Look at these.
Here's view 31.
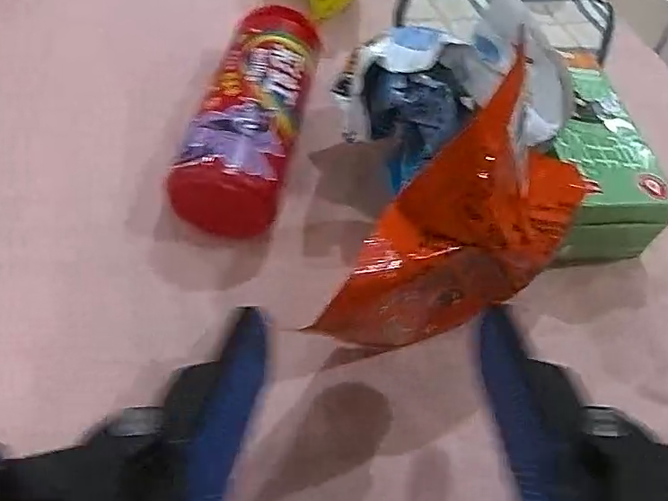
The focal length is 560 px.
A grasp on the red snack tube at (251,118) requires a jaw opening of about 3.2cm.
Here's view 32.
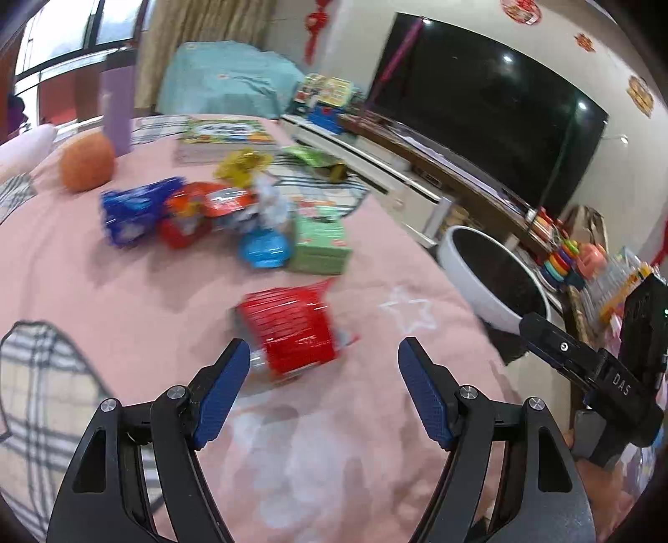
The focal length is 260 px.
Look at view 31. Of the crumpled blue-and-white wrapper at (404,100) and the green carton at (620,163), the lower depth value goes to the crumpled blue-and-white wrapper.
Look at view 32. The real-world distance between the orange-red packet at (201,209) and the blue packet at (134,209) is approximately 6.5cm.
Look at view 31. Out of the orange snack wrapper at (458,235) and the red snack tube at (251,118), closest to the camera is the orange snack wrapper.
